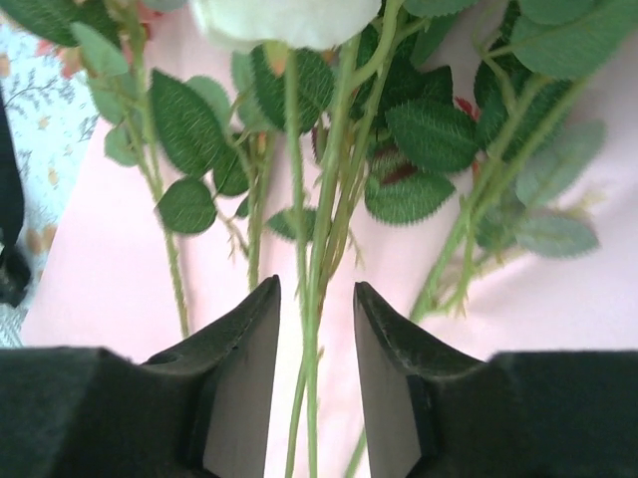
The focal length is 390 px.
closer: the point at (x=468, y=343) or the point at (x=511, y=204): The point at (x=511, y=204)
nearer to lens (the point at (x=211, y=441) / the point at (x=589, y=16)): The point at (x=211, y=441)
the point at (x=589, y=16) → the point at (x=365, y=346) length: 10.4 cm
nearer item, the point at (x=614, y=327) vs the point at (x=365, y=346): The point at (x=365, y=346)
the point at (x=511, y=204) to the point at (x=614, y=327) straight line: 6.7 cm
